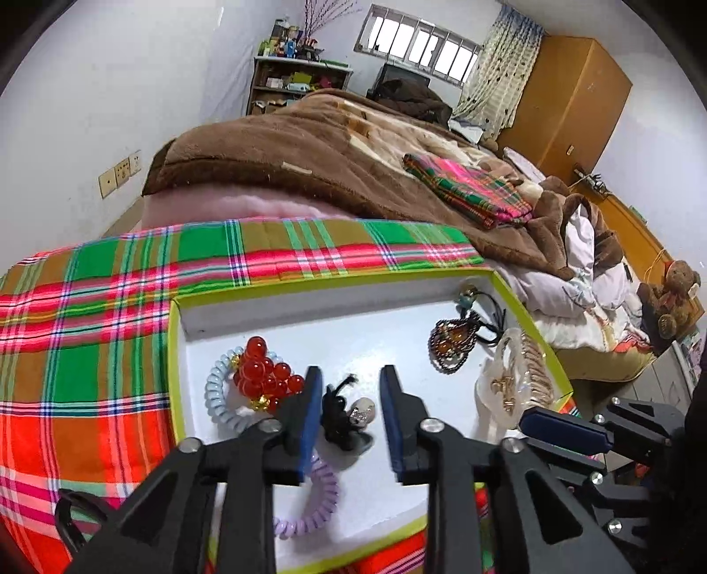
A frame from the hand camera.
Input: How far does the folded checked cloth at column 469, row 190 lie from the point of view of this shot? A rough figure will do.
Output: 22in.
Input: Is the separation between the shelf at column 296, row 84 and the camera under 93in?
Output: Yes.
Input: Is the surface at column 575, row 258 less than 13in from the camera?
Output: No.
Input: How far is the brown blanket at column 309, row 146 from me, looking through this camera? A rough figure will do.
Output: 15in.
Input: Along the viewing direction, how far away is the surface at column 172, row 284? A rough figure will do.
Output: 7in.
